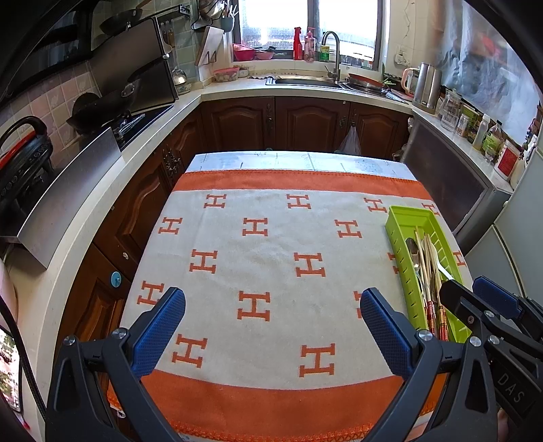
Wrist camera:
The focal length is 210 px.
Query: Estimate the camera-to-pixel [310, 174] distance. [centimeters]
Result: 49.2 cm.
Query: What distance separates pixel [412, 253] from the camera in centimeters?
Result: I'd estimate 30.1 cm.
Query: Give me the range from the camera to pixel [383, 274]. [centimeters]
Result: Close to 31.2 cm.
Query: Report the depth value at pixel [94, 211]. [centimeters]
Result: Maybe 29.5 cm.
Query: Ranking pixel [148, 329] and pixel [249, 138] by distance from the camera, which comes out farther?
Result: I think pixel [249, 138].
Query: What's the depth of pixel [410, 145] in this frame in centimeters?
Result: That's 86.7 cm.
